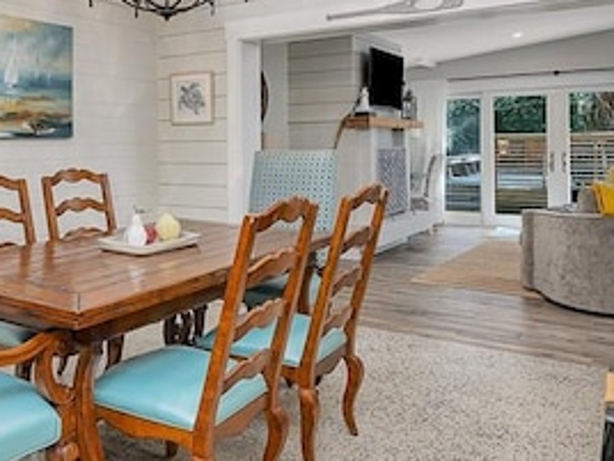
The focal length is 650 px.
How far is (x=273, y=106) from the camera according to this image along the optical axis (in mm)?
6777

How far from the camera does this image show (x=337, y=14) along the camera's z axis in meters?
4.23

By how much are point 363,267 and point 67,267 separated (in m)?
1.06

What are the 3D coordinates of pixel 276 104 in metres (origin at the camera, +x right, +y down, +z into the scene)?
(-0.36, -1.33, 6.82)

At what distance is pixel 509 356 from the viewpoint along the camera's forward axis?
390cm

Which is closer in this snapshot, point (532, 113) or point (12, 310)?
point (12, 310)

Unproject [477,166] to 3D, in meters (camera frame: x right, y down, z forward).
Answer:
(2.41, -0.99, 10.33)

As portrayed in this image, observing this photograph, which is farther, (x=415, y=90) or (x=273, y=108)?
(x=415, y=90)

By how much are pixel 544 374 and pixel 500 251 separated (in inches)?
165

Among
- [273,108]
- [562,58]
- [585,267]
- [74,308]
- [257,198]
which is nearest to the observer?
[74,308]

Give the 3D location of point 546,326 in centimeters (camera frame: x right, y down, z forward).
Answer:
(145, 59, 458)

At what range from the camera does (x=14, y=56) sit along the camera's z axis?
3.54 meters

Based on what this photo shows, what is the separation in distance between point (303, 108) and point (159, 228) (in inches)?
188

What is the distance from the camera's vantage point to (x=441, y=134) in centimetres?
1018

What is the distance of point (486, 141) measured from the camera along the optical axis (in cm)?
1019

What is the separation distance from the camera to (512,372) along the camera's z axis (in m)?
3.63

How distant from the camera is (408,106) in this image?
9436mm

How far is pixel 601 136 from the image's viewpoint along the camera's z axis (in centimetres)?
970

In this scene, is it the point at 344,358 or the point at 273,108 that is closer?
the point at 344,358

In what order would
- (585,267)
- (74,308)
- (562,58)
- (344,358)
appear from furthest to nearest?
(562,58)
(585,267)
(344,358)
(74,308)

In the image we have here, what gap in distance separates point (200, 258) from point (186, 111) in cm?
265

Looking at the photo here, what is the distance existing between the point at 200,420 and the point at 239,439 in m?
0.96

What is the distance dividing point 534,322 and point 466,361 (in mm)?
1110
